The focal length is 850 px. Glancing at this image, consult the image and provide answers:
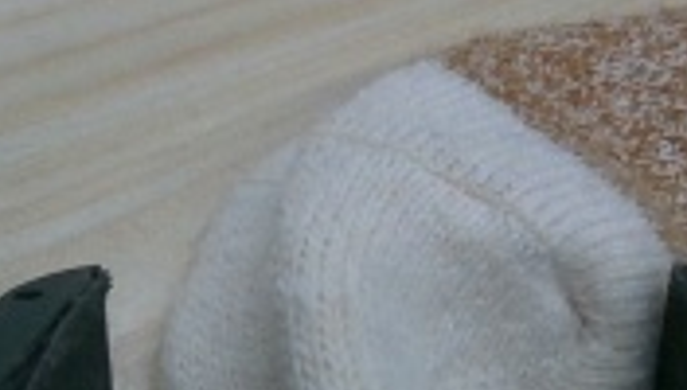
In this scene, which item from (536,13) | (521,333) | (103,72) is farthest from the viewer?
(536,13)

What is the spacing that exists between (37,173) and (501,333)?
0.233 ft

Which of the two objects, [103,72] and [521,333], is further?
[103,72]

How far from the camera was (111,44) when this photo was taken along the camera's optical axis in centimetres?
13.7

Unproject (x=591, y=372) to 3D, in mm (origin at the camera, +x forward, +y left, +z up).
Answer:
(92, -27, -19)

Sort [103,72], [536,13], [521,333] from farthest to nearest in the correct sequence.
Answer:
[536,13], [103,72], [521,333]

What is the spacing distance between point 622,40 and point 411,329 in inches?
3.65

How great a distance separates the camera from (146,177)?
12.7 cm

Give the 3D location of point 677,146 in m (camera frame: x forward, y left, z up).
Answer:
(0.148, -0.057, 0.008)

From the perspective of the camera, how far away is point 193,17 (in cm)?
14.5

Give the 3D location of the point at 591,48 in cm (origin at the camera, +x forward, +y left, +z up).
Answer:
(15.4, -4.4, 2.6)

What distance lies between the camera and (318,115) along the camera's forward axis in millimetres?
144

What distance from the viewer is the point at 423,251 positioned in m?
0.09

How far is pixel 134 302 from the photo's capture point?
0.382ft

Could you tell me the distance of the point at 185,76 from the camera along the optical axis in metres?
0.14

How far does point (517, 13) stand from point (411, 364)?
107 mm

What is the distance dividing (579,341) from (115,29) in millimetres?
89

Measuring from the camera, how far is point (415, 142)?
98 mm

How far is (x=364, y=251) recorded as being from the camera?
0.286ft

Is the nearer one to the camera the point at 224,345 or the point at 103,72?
the point at 224,345

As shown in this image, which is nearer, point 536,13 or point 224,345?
point 224,345

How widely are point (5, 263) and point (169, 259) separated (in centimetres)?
2.2
